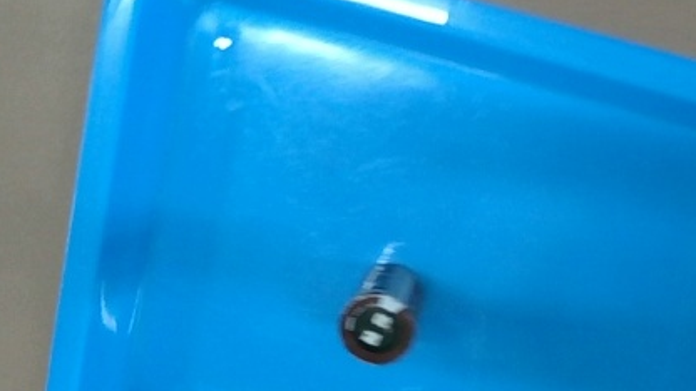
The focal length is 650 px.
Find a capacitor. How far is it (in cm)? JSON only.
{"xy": [380, 313], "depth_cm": 25.2}
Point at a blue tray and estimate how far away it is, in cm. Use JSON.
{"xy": [681, 249], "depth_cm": 28.0}
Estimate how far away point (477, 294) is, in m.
0.291
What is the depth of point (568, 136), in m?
0.274
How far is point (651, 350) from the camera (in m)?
0.290
